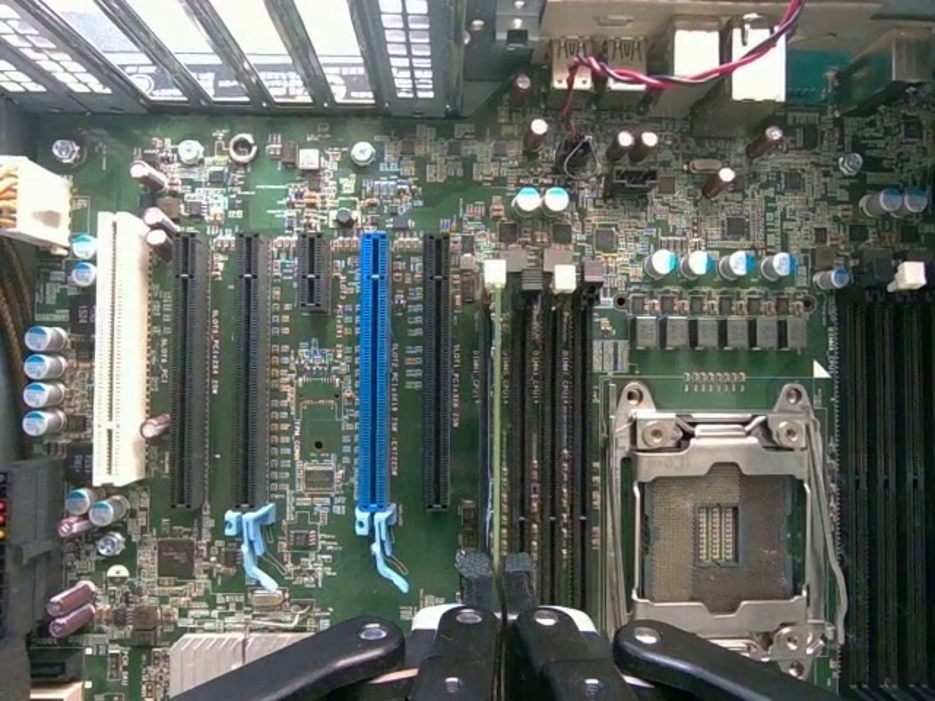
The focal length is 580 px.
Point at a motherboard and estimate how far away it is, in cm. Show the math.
Pixel: (374, 354)
Endpoints: (37, 401), (854, 388)
Size in pixels = √((854 − 37)² + (401 − 388)²) = 817 px
Physical size ≈ 27.8 cm
Distance from the camera = focal length × physical size ÷ size in pixels = 580 × 27.8 ÷ 817 = 19.7 cm
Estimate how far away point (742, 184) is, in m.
0.203
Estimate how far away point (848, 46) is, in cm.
18.7
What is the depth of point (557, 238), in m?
0.200
